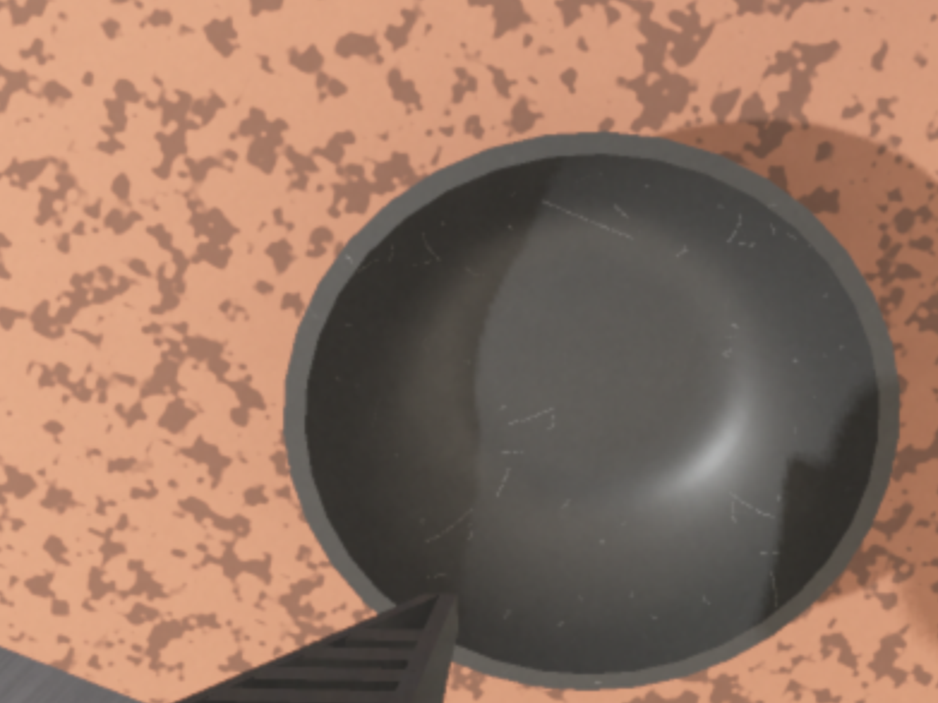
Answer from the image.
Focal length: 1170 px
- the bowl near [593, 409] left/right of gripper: left
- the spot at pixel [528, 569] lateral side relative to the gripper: left
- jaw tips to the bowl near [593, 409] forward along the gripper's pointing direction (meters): 0.065
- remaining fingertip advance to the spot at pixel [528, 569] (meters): 0.055
